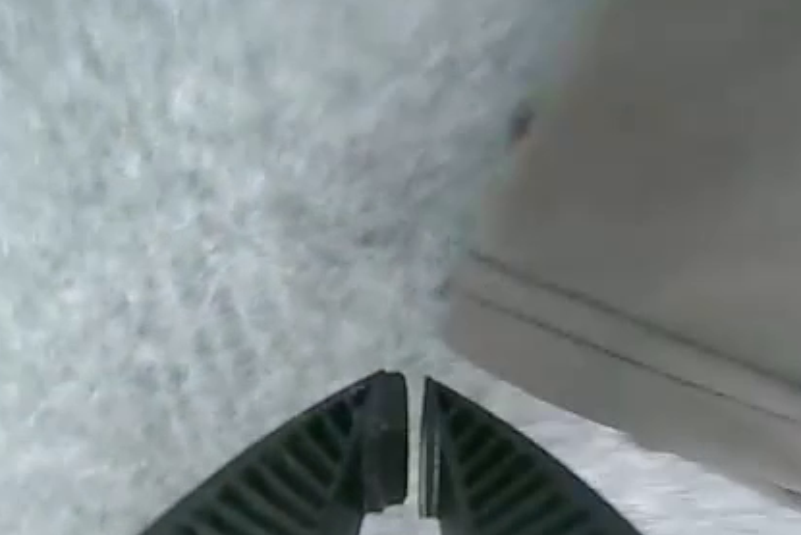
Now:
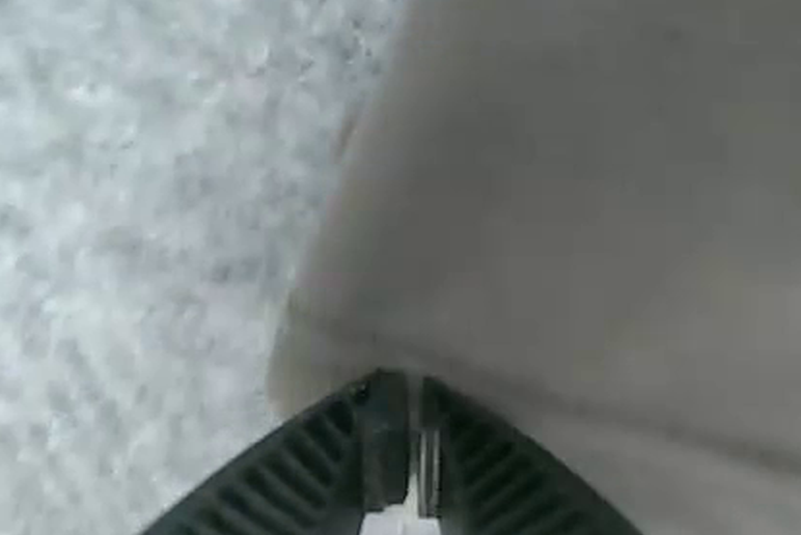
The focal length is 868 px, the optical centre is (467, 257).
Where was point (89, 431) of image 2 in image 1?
[222, 376]
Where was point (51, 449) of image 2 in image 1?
[185, 391]
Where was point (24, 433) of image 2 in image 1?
[164, 375]
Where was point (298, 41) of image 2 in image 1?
[464, 50]
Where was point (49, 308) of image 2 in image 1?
[212, 262]
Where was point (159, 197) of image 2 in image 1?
[328, 171]
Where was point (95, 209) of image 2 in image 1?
[273, 177]
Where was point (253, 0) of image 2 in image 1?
[436, 15]
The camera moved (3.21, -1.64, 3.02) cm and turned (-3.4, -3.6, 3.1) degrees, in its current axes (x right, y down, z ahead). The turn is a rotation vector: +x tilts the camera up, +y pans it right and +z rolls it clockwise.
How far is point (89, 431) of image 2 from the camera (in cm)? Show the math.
Match in image 1: (222, 376)
Lens distortion: small
With the camera's turn undone = (222, 376) rotated by (3.4, 3.6, -3.1) degrees = (287, 334)
Shift in x = 287 − 89 = 198 px
Pixels from centre = 287 − 467 = -180 px
Depth = (focal length × move right − pixels from centre × move ahead) / shift = (868 × 3.21 − (-180) × 3.02) / 198 = (2786.28 − (-543.6)) / 198 = 3329.88 / 198 = 16.8 cm
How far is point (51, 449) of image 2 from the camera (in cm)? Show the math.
Match in image 1: (185, 391)
Lens distortion: small
With the camera's turn undone = (185, 391) rotated by (3.4, 3.6, -3.1) degrees = (252, 350)
Shift in x = 252 − 51 = 201 px
Pixels from centre = 252 − 467 = -215 px
Depth = (focal length × move right − pixels from centre × move ahead) / shift = (868 × 3.21 − (-215) × 3.02) / 201 = (2786.28 − (-649.3)) / 201 = 3435.58 / 201 = 17.1 cm
